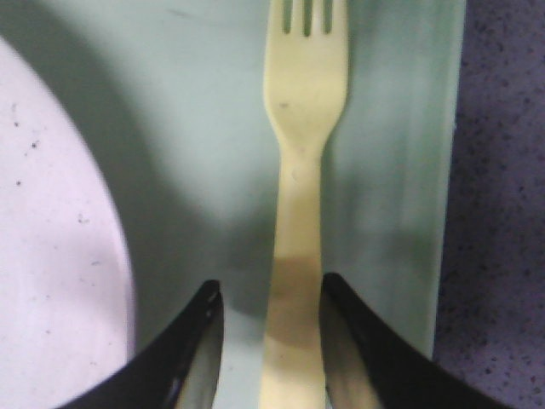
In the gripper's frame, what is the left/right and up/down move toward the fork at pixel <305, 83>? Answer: Right by 7 millimetres; up by 58 millimetres
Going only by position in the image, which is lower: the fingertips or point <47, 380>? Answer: Point <47, 380>
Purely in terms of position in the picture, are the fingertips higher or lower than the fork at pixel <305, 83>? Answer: Lower
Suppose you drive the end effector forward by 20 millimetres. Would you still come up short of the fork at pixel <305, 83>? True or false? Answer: True
